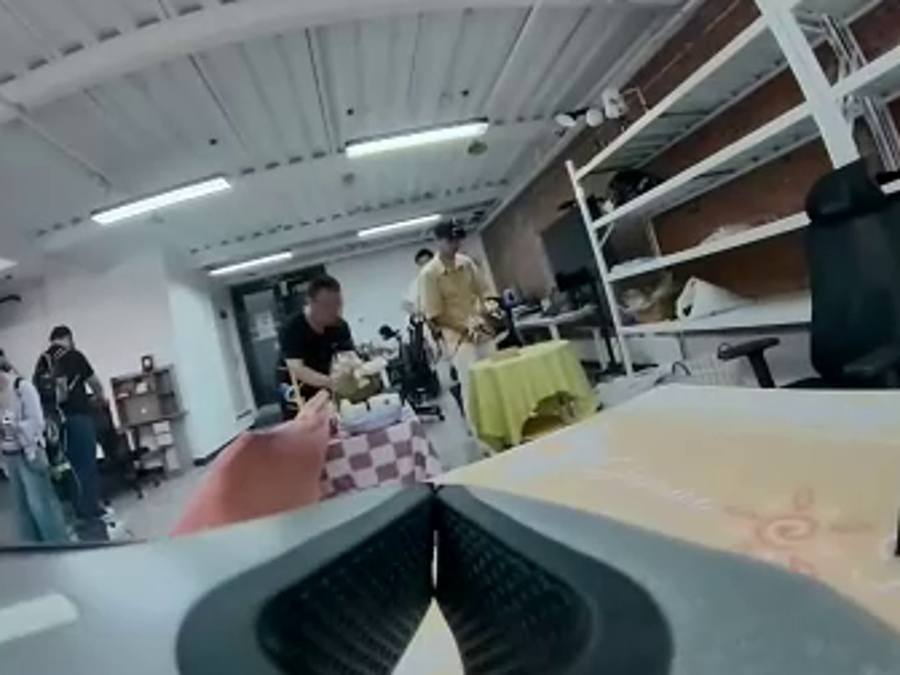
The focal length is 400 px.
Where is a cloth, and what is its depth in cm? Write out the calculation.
Location: (545, 379)
Endpoints: (467, 415), (583, 368)
Span in the image = √((583 − 467)² + (415 − 368)²) = 125 px
Real span ≈ 67.4 cm
Depth = focal length × real span / span in the image = 400 × 67.4 / 125 = 215.7 cm
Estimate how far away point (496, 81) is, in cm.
327.2
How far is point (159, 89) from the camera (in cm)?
219.7
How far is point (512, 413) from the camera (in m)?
1.966
